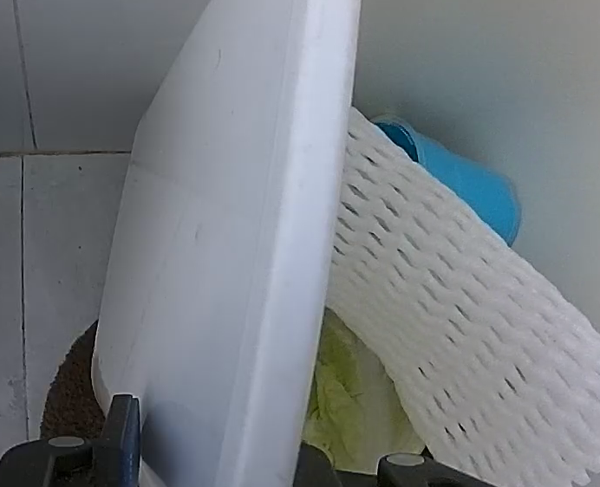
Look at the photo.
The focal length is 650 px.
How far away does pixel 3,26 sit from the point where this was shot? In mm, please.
220mm
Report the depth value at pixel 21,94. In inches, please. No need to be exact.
11in
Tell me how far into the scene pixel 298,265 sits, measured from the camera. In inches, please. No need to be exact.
3in
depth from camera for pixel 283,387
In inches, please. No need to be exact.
3in
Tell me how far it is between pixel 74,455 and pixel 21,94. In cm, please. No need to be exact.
24cm
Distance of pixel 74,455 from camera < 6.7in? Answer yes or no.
yes
